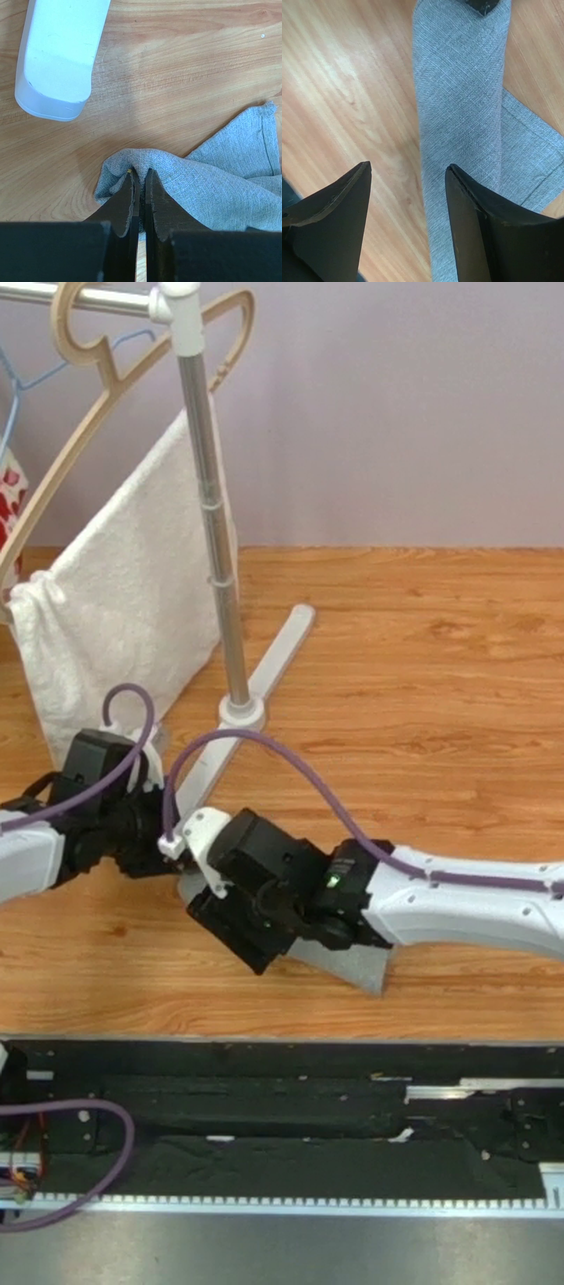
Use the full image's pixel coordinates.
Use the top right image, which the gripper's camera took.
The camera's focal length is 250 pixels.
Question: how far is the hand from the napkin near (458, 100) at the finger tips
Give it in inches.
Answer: 2.1in

